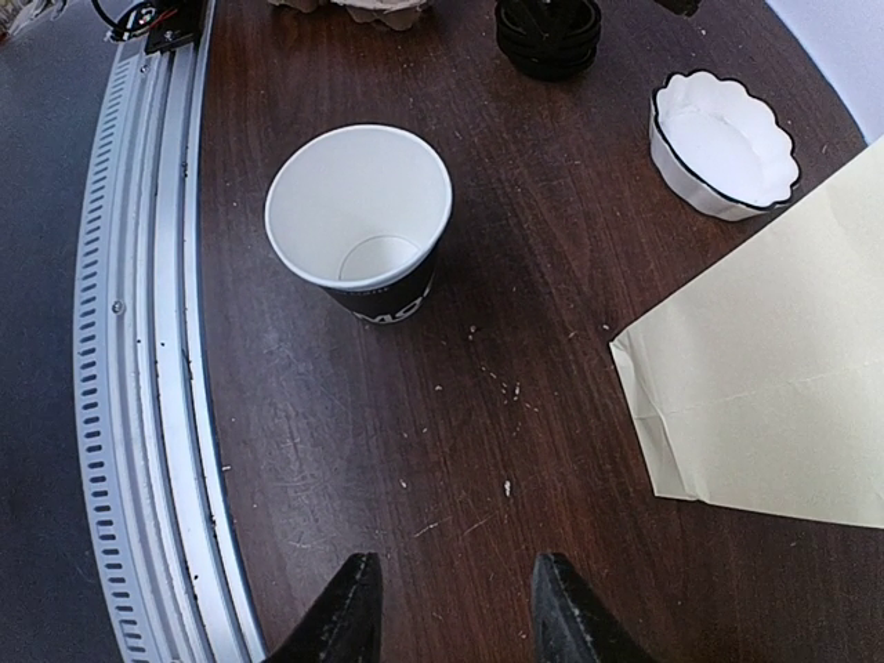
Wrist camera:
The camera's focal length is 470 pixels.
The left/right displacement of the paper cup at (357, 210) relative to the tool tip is 5.9 centimeters left.
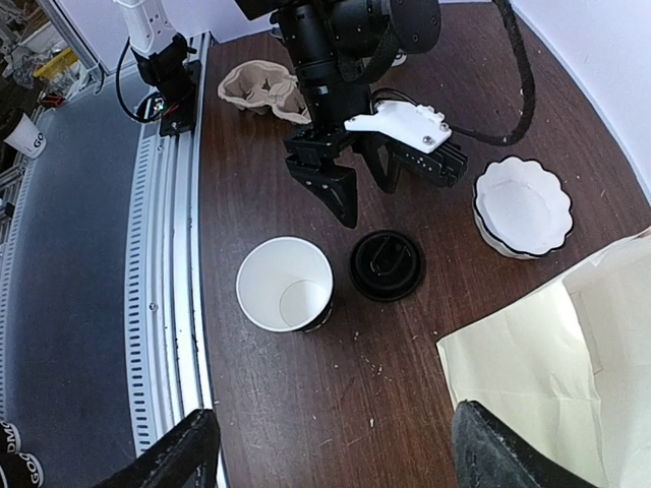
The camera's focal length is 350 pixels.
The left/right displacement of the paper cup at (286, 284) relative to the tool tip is 5.5 centimeters left.
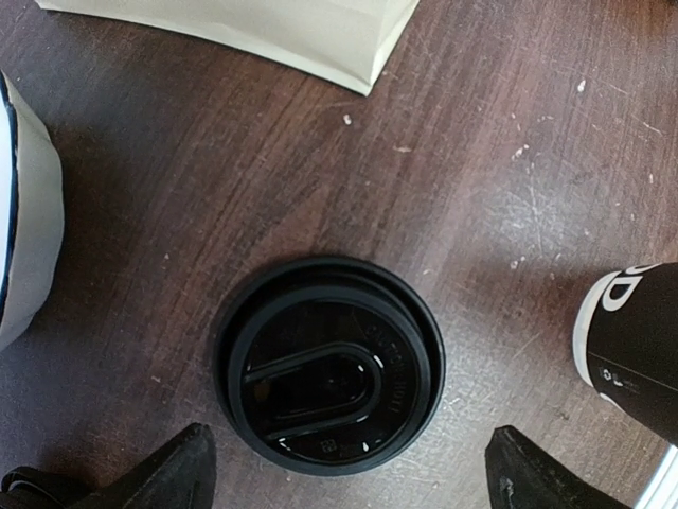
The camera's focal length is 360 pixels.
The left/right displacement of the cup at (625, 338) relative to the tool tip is 10.2 centimeters right.
